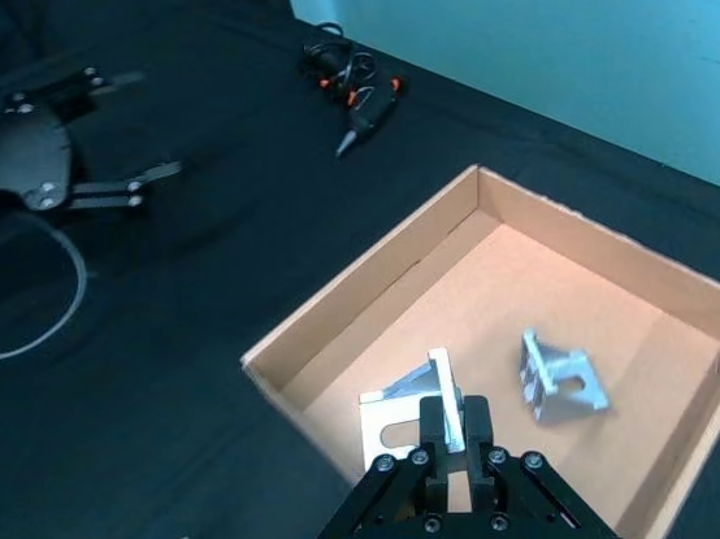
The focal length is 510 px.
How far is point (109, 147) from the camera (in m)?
0.484
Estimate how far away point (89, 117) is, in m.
0.523
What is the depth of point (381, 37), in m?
0.993
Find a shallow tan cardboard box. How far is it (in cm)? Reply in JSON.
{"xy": [490, 263], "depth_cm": 35.2}
